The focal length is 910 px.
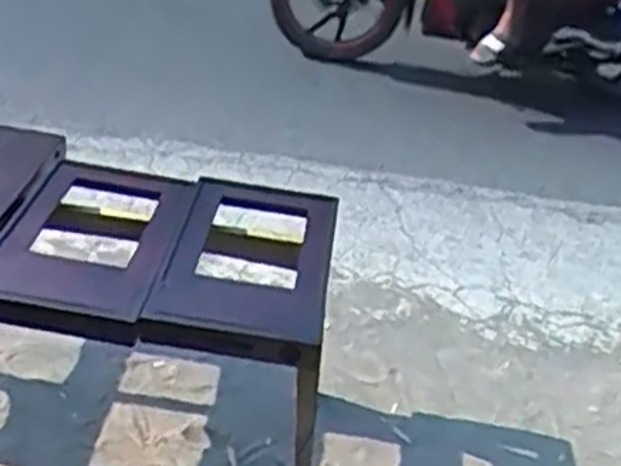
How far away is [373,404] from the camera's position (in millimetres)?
2088

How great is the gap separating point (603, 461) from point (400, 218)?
97.9cm

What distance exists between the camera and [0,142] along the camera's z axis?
1878 millimetres

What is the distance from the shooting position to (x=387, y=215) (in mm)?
2714

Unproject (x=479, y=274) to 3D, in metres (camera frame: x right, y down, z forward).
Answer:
(0.460, 0.114, 2.488)

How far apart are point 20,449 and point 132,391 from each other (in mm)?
293

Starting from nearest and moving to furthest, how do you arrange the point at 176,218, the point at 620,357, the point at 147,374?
the point at 176,218 → the point at 147,374 → the point at 620,357

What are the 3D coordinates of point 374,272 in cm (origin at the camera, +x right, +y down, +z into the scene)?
(17.0, 10.4, 241.8)

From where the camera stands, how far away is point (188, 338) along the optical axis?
1.481 meters

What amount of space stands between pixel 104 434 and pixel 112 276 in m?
0.427

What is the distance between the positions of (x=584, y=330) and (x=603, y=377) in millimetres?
163

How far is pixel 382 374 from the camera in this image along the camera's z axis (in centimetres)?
211.1

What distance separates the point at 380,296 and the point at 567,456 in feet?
1.999

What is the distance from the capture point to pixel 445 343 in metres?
2.244

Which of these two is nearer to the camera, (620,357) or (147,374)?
(147,374)

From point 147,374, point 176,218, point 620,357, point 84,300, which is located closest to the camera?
point 84,300

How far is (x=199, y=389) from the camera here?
1975 mm

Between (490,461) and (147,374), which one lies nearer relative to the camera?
(490,461)

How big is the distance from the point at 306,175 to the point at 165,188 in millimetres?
994

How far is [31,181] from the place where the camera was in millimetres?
1814

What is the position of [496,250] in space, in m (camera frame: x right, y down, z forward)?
(0.515, 0.049, 2.530)

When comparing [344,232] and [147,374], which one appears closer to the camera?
[147,374]

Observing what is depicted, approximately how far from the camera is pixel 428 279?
2.478m
